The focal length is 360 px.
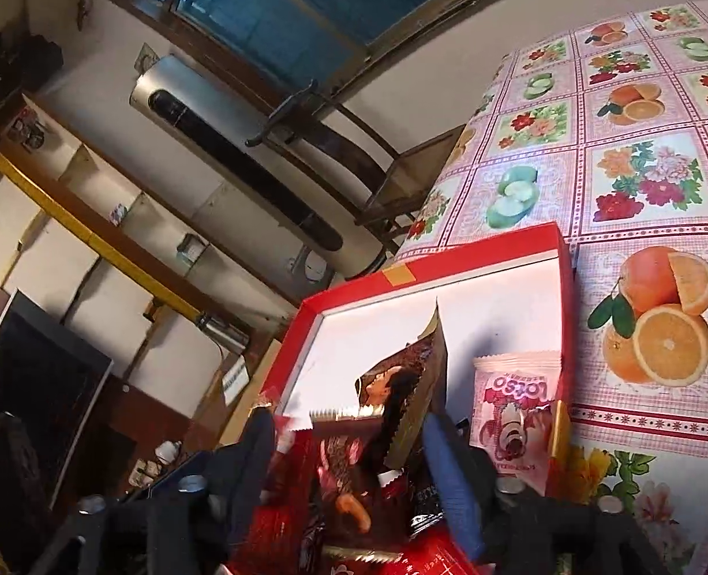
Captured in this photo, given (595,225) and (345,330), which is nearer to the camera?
(595,225)

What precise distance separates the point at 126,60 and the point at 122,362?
1.819 m

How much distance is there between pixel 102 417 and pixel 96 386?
196mm

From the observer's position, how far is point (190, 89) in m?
1.467

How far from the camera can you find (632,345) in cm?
14.0

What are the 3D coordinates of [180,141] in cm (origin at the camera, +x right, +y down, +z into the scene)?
(-90.3, -79.4, 160.8)

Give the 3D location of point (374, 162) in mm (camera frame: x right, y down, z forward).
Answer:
(83, -513, 1389)

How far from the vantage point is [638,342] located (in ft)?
0.454

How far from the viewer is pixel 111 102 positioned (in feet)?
4.970

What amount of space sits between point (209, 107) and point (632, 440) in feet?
6.364

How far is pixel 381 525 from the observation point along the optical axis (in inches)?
4.91

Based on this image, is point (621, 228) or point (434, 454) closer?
point (434, 454)

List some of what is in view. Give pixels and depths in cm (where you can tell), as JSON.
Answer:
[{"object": "pink packet", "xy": [516, 415], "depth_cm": 13.5}, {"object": "fruit-print tablecloth", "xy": [660, 202]}, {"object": "dark brown packet", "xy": [348, 493], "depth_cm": 13.2}]

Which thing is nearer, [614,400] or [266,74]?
[614,400]

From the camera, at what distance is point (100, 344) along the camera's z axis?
153.3cm

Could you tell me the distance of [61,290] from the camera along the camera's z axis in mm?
1410

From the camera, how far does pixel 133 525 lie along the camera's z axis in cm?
5.7

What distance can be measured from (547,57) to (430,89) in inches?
40.03
